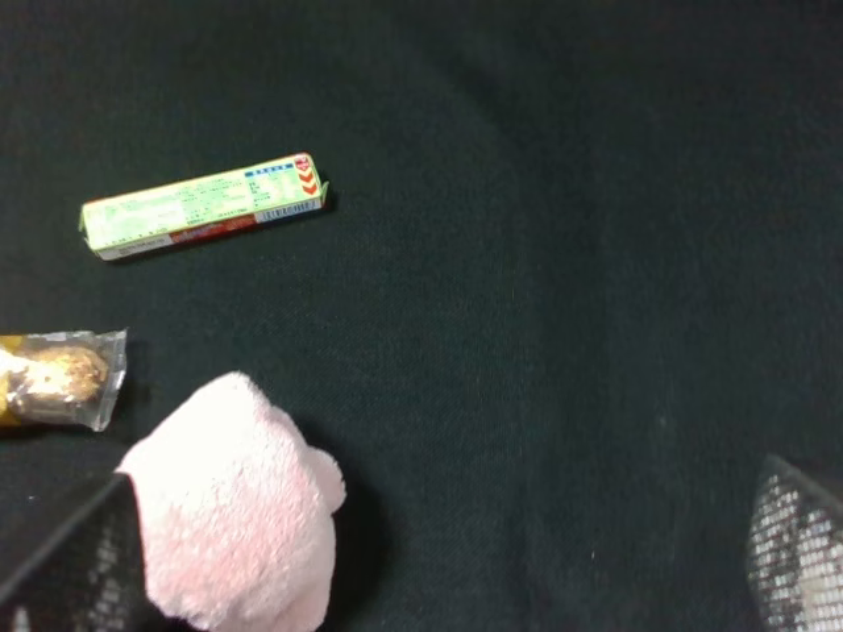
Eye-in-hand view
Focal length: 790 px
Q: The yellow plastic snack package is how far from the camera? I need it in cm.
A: Its depth is about 39.2 cm.
